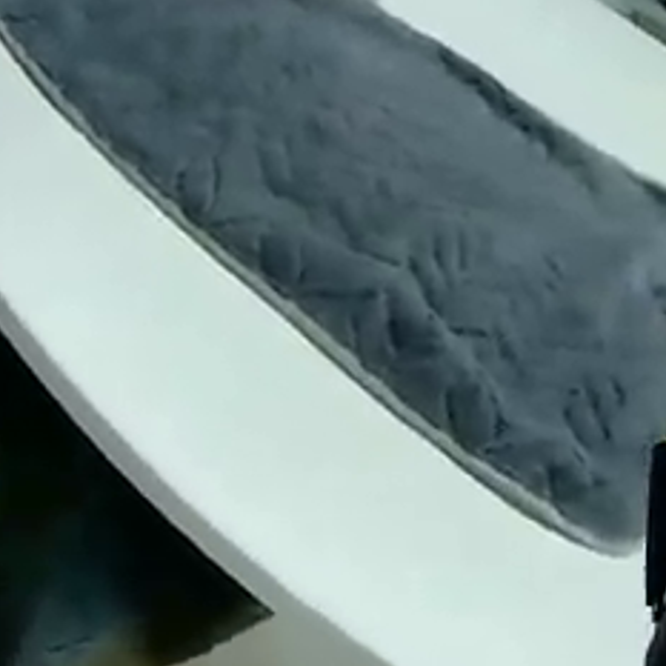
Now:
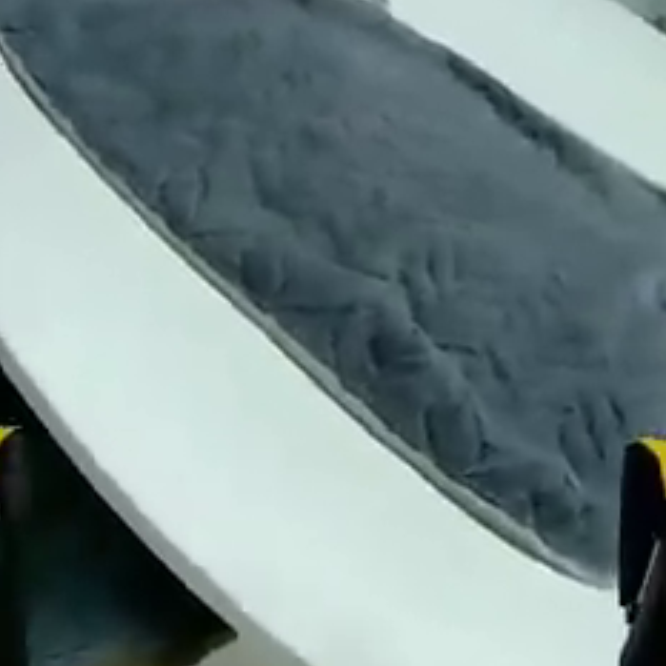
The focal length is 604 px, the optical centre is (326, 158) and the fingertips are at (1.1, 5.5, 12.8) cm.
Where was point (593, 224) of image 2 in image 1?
[585, 215]
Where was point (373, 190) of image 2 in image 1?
[377, 180]
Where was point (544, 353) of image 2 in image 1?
[547, 335]
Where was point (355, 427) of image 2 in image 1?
[377, 407]
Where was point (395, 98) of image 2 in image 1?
[391, 91]
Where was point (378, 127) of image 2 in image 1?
[378, 119]
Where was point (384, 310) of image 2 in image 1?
[399, 295]
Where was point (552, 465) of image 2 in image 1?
[561, 441]
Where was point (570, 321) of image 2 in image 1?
[568, 306]
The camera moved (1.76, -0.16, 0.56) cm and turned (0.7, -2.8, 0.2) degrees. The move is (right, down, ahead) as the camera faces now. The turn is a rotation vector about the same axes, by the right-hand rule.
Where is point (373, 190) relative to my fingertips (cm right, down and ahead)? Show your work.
In image 1: (377, 180)
Lens distortion: small
Corrected for the turn = (377, 180) rotated by (-0.7, 2.8, -0.2) degrees = (407, 187)
Disparity in x = 407 - 373 = 34 px
Pixels from centre = 407 - 326 = 81 px
Depth = (focal length * move right - pixels from centre * move ahead) / disparity = (604 * 1.76 - 81 * 0.56) / 34 = (1063.04 - 45.36) / 34 = 1017.68 / 34 = 29.9 cm
Right of the camera = (x - centre x) * depth / focal length = (373 - 326) * 29.9 / 604 = 2.3 cm
Down from the camera = (y - centre y) * depth / focal length = (190 - 158) * 29.9 / 604 = 1.6 cm
From the fingertips = (right, down, depth) - fingertips = (2.3, 1.6, 29.9) - (1.1, 5.5, 12.8) = (1.2, -3.9, 17.1) cm
If I closed now, would that point be between the fingertips? no
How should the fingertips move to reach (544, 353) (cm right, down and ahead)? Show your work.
In image 1: (547, 335)
Lens distortion: significant, but it mostly cancels in the depth
Corrected for the turn = (547, 335) rotated by (-0.7, 2.8, -0.2) degrees = (583, 346)
Disparity in x = 583 - 544 = 39 px
Pixels from centre = 583 - 326 = 257 px
Depth = (focal length * move right - pixels from centre * move ahead) / disparity = (604 * 1.76 - 257 * 0.56) / 39 = (1063.04 - 143.92) / 39 = 919.12 / 39 = 23.6 cm
Right of the camera: about 9.2 cm
Down from the camera: about 8.3 cm
From the fingertips = (right, down, depth) - fingertips = (9.2, 8.3, 23.6) - (1.1, 5.5, 12.8) = (8.1, 2.8, 10.8) cm
If I closed now, would that point be between the fingertips? no
